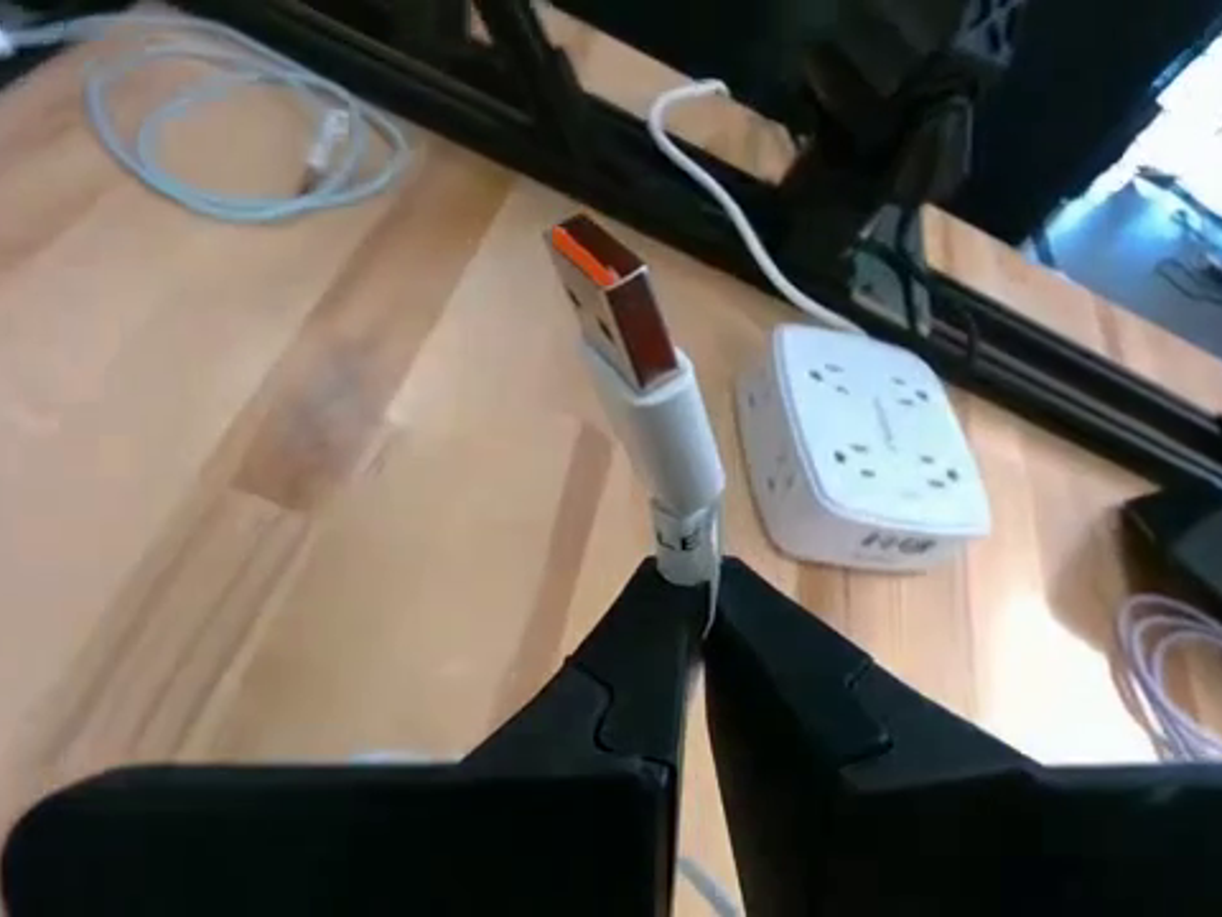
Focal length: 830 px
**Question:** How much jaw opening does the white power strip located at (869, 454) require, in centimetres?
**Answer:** 10.8

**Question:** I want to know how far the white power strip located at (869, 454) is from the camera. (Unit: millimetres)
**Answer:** 358

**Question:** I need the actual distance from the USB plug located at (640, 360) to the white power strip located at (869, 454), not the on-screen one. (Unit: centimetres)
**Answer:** 29.0

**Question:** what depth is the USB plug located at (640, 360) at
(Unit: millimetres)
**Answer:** 86

